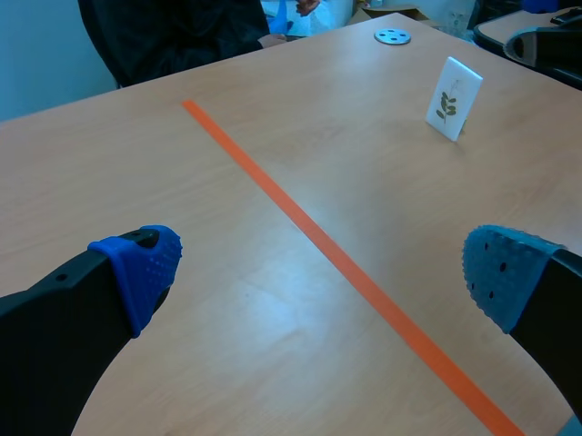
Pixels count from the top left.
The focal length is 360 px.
**Along whichever side is longest, how long is the small white leaf card at (454, 99)? [centimetres] Just the number.**
8.9

